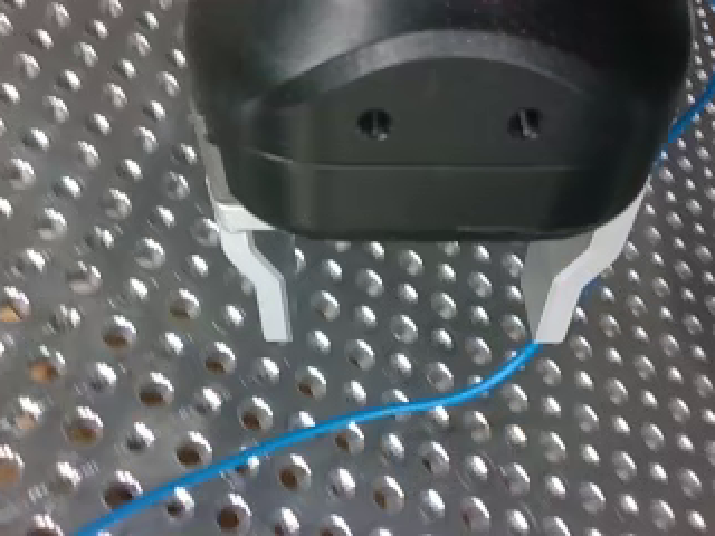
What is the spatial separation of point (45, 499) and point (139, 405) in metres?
0.031

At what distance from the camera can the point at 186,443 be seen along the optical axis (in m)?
0.181

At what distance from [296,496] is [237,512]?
0.016 m

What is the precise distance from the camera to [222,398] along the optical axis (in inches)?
7.50

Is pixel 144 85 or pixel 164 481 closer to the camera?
pixel 164 481

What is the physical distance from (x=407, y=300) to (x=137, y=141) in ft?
0.343

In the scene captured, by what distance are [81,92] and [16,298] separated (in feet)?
0.259

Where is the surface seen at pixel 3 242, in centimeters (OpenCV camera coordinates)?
(-9.9, -0.7, 19.1)

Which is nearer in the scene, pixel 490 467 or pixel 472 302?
pixel 490 467

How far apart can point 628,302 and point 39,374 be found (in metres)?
0.217

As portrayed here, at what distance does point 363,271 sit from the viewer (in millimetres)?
232

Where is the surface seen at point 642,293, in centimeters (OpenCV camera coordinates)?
(11.7, 1.1, 27.9)

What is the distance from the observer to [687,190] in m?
0.329

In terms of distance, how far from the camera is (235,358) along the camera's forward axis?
19.8cm

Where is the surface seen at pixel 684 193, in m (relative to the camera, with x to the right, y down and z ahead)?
(0.157, -0.036, 0.327)

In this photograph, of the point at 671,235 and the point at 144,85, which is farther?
the point at 671,235

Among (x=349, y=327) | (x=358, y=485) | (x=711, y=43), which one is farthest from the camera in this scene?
(x=711, y=43)

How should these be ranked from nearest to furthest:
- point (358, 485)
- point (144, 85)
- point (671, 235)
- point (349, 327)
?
point (358, 485), point (349, 327), point (144, 85), point (671, 235)

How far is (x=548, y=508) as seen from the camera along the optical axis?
0.211 metres

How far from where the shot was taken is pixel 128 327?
0.629 feet

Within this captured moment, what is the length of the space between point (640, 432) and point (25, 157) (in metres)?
0.223

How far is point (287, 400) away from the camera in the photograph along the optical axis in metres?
0.197

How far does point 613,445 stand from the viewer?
233 millimetres
